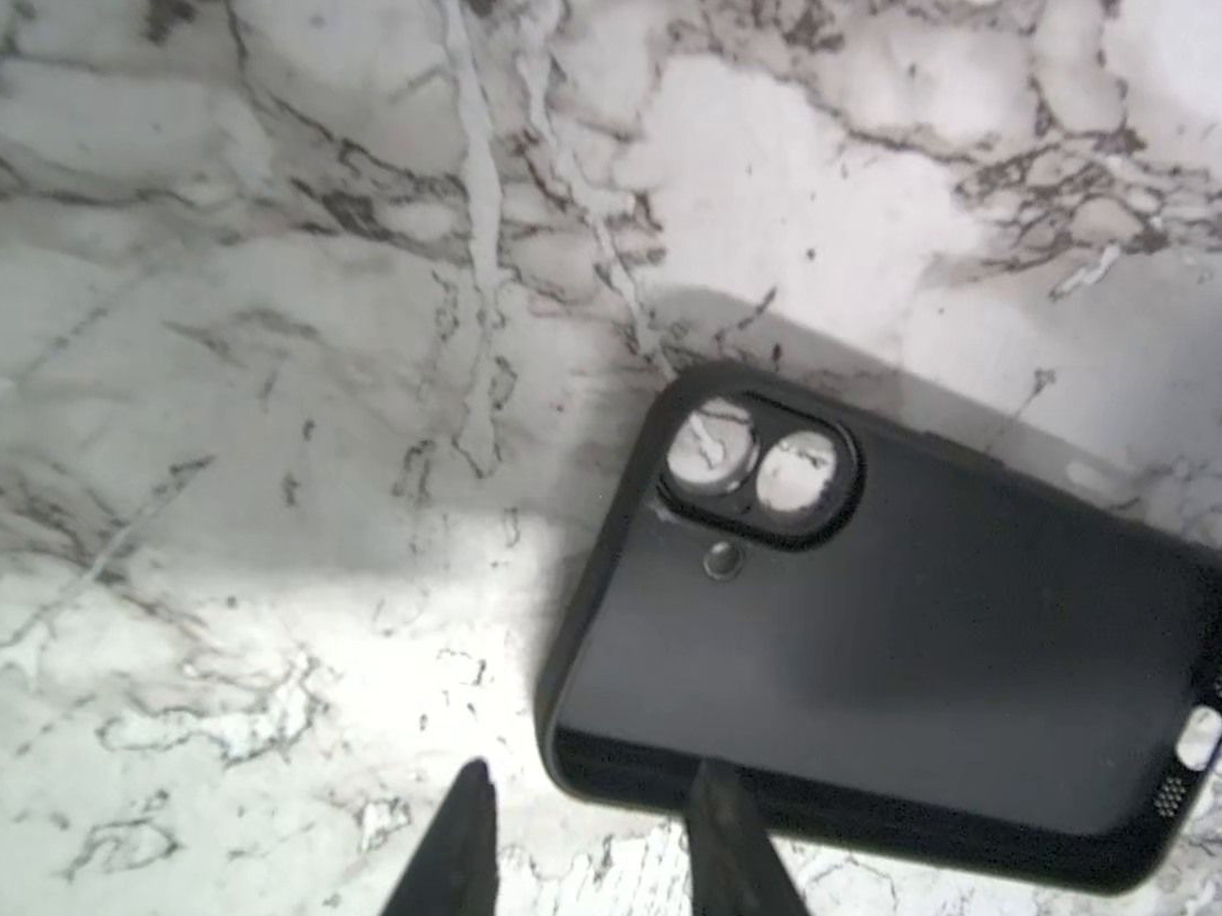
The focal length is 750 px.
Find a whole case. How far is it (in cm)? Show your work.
Position in the image: (910, 654)
Edge pixels: (837, 845), (982, 455)
Apparent size = sqrt((982 - 837)^2 + (845 - 455)^2) = 416 px
True size: about 7.7 cm
Distance = focal length * true size / apparent size = 750 * 7.7 / 416 = 13.9 cm
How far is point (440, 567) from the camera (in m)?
0.12
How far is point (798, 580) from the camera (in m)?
0.14
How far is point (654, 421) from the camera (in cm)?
12.3
